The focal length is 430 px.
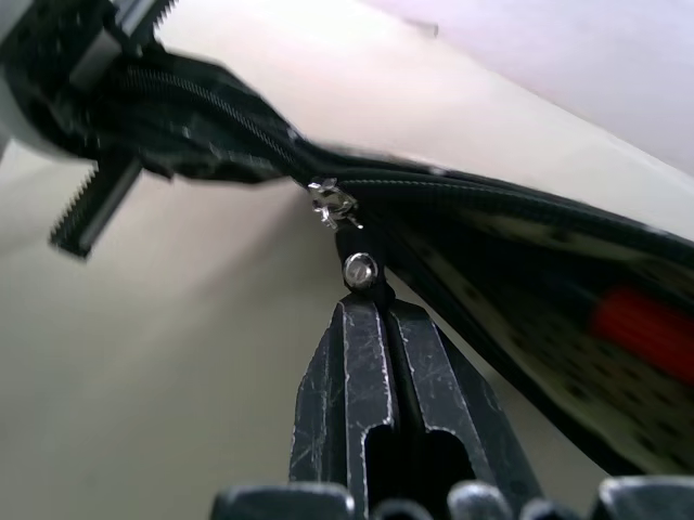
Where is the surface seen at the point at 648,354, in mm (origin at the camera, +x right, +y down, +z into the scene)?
(67, 20, 92)

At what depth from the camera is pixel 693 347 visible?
8.9 cm

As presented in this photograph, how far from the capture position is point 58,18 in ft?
0.370

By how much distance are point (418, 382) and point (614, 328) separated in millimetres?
57

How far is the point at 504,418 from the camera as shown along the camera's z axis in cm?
6.2

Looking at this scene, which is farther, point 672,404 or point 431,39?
point 431,39

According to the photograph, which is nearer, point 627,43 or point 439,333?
point 439,333

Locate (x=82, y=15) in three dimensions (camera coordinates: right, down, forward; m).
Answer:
(-0.070, -0.067, 0.115)

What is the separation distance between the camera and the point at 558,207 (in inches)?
3.46

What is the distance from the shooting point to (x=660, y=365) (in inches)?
3.61

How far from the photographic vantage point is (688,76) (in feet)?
0.767

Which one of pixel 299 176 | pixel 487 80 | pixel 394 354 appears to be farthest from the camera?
pixel 487 80

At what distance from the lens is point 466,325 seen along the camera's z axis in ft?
0.337

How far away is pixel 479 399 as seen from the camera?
0.208 ft

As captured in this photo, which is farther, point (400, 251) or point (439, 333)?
point (400, 251)

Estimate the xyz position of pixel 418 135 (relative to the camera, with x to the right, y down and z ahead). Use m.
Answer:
(0.041, -0.067, 0.229)

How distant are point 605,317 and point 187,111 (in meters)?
0.116

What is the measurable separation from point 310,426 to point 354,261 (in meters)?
0.041

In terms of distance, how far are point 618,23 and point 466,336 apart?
0.904 ft

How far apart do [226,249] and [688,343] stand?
0.170 metres

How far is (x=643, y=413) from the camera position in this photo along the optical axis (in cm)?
9.3

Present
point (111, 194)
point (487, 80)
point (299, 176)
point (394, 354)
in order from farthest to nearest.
1. point (487, 80)
2. point (111, 194)
3. point (299, 176)
4. point (394, 354)
